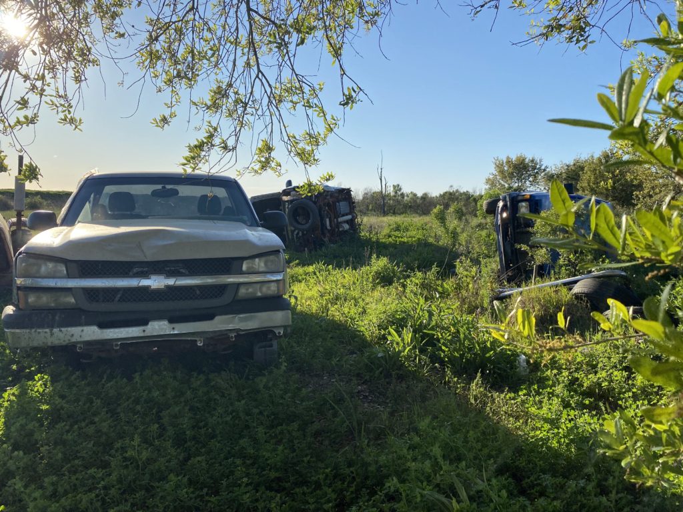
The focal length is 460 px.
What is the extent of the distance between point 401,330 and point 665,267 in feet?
12.6

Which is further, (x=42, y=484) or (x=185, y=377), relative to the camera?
(x=185, y=377)

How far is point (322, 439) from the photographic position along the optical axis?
300 cm

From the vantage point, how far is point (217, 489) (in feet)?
8.28

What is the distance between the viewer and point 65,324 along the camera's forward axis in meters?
3.20

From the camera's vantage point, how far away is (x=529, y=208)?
5.89m

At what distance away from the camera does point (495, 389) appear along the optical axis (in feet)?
12.0

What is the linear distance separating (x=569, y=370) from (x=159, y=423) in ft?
10.2

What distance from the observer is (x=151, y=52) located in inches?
136

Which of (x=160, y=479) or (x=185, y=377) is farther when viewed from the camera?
(x=185, y=377)

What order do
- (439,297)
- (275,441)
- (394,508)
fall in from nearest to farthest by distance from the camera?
(394,508) < (275,441) < (439,297)

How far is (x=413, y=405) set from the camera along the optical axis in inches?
127

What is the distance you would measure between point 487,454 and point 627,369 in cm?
171

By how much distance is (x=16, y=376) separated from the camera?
13.2ft

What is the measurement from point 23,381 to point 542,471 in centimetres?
383

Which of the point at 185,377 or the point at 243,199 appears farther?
the point at 243,199

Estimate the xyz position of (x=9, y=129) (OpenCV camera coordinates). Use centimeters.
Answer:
(-214, -82, 295)

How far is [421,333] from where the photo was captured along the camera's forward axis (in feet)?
14.9

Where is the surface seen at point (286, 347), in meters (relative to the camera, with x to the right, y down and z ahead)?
(-0.54, 0.89, 4.46)

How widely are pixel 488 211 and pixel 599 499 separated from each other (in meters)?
4.99

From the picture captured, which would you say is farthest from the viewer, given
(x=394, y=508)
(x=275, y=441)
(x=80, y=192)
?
(x=80, y=192)

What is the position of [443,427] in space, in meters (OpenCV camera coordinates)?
(0.61, 1.03, 2.74)

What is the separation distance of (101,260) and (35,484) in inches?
57.5
